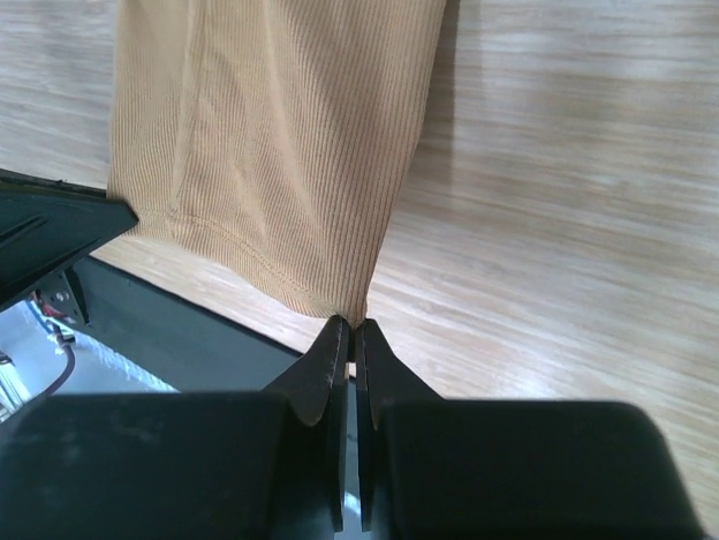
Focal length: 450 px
Between pixel (303, 162) and pixel (95, 140), which is nearer the lens?

pixel (303, 162)

For this image, determine the depth of pixel (523, 196).

around 0.152 m

Estimate the distance between the camera and pixel (627, 499).

around 0.030 m

